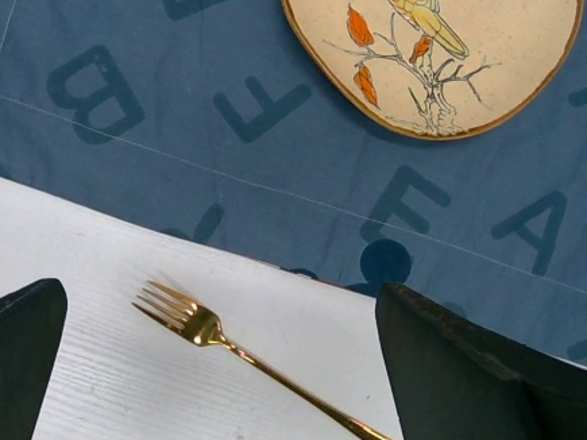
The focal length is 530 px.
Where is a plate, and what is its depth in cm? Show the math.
Position in the image: (431, 14)
Edges: (289, 19), (580, 19)
Size in pixels = 580 − 289 = 291 px
True size ≈ 19.3 cm
Distance = focal length × true size ÷ size in pixels = 530 × 19.3 ÷ 291 = 35.2 cm
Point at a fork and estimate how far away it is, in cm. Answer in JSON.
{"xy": [266, 369], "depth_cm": 33.9}
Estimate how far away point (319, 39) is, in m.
0.33
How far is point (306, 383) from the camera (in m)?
0.34
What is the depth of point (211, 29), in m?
0.34
